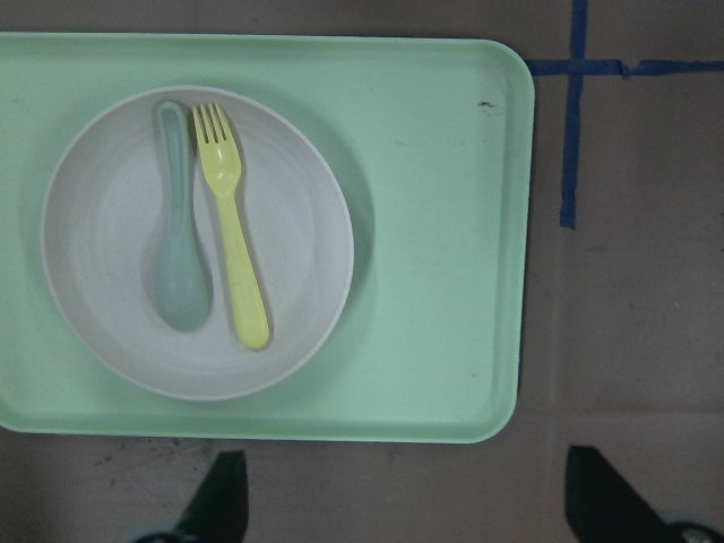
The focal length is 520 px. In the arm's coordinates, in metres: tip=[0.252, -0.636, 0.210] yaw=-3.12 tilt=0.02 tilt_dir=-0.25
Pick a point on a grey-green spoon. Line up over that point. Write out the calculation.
Grey-green spoon: at (182, 285)
Spot straight below the gripper: (388, 329)
Offset right in the picture: about -0.140 m
Offset up in the picture: about 0.034 m
Picture right, in the arm's axes = (cos(yaw), sin(yaw)) = (cos(-3.12), sin(-3.12)) = (-1.000, -0.022)
Picture up, in the arm's axes = (-sin(yaw), cos(yaw)) = (0.022, -1.000)
Move = offset right * picture right + offset up * picture up = -0.140 * (-1.000, -0.022) + 0.034 * (0.022, -1.000) = (0.141, -0.031) m
Goal = tip + move = (0.252, -0.636) + (0.141, -0.031) = (0.393, -0.667) m
Length of the move = sqrt(0.141^2 + (-0.031)^2) = 0.144 m
Lined up before moving (within 0.02 m)? 0.144 >= 0.02, so no
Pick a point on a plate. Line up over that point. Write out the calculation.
Plate: at (104, 208)
Spot straight below the gripper: (388, 329)
Offset right in the picture: about -0.188 m
Offset up in the picture: about 0.087 m
Picture right, in the arm's axes = (cos(yaw), sin(yaw)) = (cos(-3.12), sin(-3.12)) = (-1.000, -0.022)
Picture up, in the arm's axes = (-sin(yaw), cos(yaw)) = (0.022, -1.000)
Move = offset right * picture right + offset up * picture up = -0.188 * (-1.000, -0.022) + 0.087 * (0.022, -1.000) = (0.190, -0.083) m
Goal = tip + move = (0.252, -0.636) + (0.190, -0.083) = (0.442, -0.719) m
Length of the move = sqrt(0.190^2 + (-0.083)^2) = 0.207 m
Lined up before moving (within 0.02 m)? 0.207 >= 0.02, so no
